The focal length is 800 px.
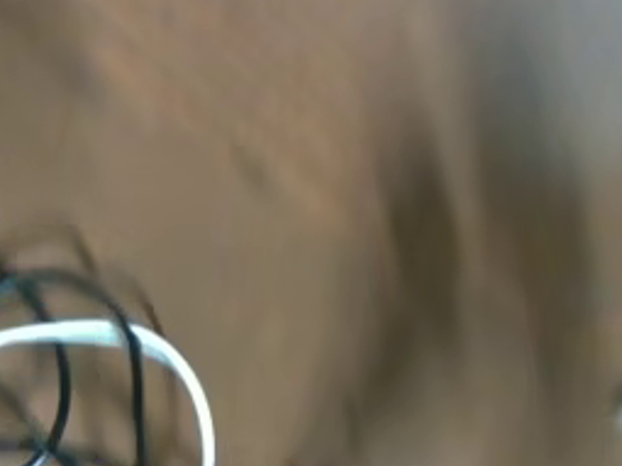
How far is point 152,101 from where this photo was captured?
10.75 inches

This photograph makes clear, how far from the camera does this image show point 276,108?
0.322 metres

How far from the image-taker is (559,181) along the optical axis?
53.0 cm

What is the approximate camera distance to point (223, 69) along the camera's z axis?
298 mm

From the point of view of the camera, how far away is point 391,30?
1.248 feet

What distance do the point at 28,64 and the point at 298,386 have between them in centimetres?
17.7

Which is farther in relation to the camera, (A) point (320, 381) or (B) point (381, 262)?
(B) point (381, 262)

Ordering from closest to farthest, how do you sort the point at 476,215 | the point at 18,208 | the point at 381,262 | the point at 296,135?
the point at 18,208, the point at 296,135, the point at 381,262, the point at 476,215

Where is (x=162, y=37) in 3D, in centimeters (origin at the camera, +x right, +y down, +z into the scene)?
(-5.3, -6.8, 27.6)

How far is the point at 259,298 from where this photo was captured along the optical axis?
31.9cm

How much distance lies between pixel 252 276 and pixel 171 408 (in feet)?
0.205

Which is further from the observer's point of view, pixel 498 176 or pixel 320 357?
pixel 498 176

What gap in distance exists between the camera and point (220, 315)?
30.2cm

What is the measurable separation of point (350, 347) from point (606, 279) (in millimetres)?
301

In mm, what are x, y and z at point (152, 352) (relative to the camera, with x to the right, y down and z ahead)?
(-57, 43, 276)

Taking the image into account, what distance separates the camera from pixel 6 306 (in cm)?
23.2

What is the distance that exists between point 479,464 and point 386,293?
0.478ft

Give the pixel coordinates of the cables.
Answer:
(81, 408)
